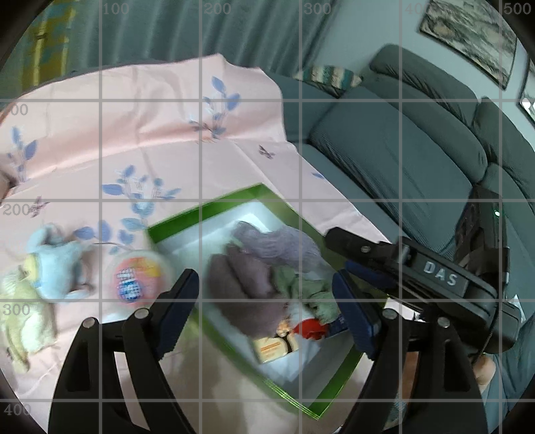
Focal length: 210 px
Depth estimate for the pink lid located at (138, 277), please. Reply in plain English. The pink lid located at (138, 277) sits about 13.4 cm away.
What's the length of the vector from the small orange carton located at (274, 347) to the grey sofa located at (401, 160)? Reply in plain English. Roughly 67.9 cm in a straight line.
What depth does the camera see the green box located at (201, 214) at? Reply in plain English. 26.1 cm.
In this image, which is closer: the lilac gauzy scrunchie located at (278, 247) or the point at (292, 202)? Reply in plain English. The lilac gauzy scrunchie located at (278, 247), it seems.
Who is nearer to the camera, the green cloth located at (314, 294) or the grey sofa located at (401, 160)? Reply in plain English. Looks like the green cloth.
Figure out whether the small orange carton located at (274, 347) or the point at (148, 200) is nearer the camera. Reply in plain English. the small orange carton located at (274, 347)
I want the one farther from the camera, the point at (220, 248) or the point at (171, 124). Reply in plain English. The point at (171, 124) is further.
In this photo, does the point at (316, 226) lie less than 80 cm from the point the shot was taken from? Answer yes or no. Yes
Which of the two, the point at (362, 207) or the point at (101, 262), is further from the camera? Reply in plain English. The point at (362, 207) is further away.
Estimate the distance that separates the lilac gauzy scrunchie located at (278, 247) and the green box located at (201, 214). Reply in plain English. roughly 11.3 cm
